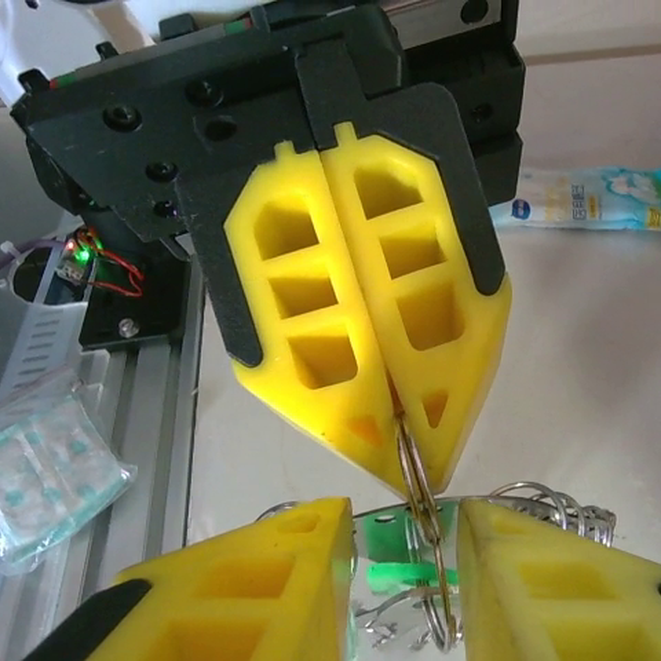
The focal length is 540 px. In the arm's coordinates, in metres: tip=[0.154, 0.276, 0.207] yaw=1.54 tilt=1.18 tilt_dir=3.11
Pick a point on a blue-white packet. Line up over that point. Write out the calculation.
Blue-white packet: pixel (605, 198)
Spot straight below the gripper: (407, 523)
Error right in the image ~ 0.163 m
Error up in the image ~ 0.337 m
Image right, in the arm's axes = (cos(yaw), sin(yaw)) = (cos(1.54), sin(1.54)) = (0.031, 1.000)
Image up, in the arm's axes = (-sin(yaw), cos(yaw)) = (-1.000, 0.031)
Move = error right * image right + error up * image up = 0.163 * (0.031, 1.000) + 0.337 * (-1.000, 0.031) = (-0.332, 0.173) m
New position = tip + move = (0.154, 0.276) + (-0.332, 0.173) = (-0.178, 0.449) m
Distance to move = sqrt((-0.332)**2 + 0.173**2) = 0.374 m
Already lined up (within 0.02 m)? 0.374 >= 0.02, so no
